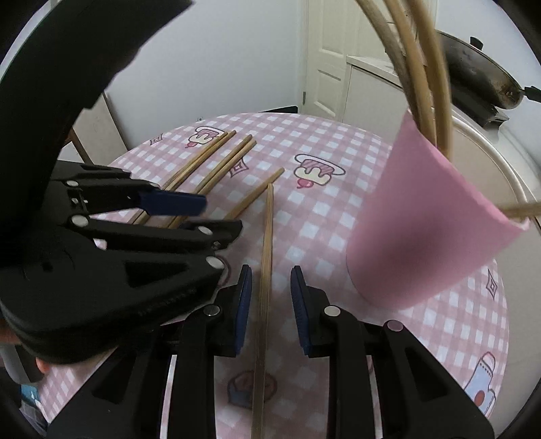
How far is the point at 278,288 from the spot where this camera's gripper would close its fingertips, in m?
0.012

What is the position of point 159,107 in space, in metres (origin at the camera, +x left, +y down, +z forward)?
(0.758, -0.776, 1.136)

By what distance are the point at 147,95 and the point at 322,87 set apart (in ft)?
3.854

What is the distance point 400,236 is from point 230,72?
4.973 ft

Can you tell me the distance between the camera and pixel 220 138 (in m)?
0.237

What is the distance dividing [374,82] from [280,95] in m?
1.302

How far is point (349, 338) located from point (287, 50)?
1.660 meters

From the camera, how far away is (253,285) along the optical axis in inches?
5.38

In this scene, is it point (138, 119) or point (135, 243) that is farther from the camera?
point (138, 119)

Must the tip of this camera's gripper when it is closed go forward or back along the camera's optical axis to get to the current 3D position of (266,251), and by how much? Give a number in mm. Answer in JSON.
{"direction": "forward", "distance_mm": 21}

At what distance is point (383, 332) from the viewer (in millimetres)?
62

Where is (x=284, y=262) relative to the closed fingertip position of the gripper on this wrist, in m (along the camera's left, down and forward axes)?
(-0.009, -0.007, 0.018)

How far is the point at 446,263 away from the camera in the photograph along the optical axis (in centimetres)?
6.3

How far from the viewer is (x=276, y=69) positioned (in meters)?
1.238

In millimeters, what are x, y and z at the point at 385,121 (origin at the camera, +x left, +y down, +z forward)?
(-245, -211, 358)

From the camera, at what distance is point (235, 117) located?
0.914 ft

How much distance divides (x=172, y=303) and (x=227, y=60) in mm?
1513

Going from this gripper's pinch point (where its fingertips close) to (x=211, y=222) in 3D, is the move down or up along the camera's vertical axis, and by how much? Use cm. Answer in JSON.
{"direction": "up", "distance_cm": 3.6}

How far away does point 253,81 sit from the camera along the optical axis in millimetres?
1264

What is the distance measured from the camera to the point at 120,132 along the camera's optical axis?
110.9 centimetres

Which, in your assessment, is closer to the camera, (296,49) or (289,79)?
(296,49)

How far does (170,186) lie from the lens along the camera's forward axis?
18.8cm

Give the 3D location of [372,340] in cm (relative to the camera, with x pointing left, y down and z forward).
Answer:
(-3.9, 4.5, 6.3)

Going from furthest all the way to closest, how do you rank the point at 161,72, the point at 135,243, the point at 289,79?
the point at 289,79, the point at 161,72, the point at 135,243

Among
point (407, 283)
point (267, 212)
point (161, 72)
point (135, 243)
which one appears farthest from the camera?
point (161, 72)

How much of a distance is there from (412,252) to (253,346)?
10.4 centimetres

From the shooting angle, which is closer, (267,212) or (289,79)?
(267,212)
